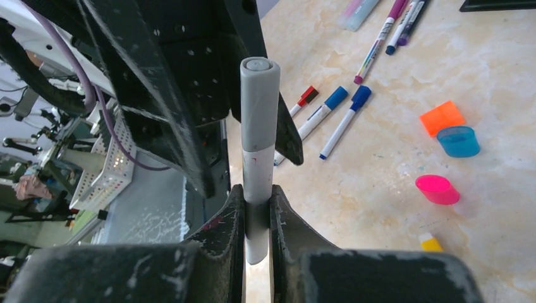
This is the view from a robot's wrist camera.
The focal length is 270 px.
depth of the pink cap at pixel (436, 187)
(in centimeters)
Approximately 21.6 cm.
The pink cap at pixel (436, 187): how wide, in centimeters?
Approximately 2.3 cm.
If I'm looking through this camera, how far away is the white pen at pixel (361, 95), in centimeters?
Approximately 33.5 cm.
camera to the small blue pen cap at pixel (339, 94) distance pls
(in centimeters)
Approximately 36.2 cm.
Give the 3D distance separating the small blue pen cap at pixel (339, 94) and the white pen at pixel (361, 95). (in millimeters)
Approximately 34 mm.
